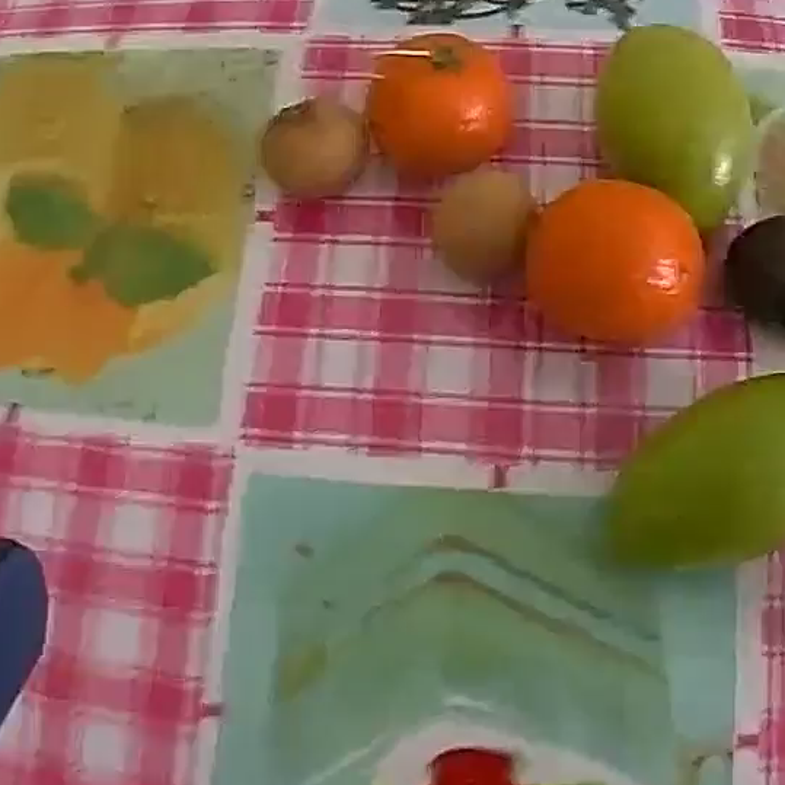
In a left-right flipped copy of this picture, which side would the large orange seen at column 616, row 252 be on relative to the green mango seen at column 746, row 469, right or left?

Right.

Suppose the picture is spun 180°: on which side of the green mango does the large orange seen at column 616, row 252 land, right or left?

Right.

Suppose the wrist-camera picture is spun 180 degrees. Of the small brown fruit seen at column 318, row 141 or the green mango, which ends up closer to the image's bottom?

The small brown fruit.

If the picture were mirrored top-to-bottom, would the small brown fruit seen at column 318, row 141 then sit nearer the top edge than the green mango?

No.

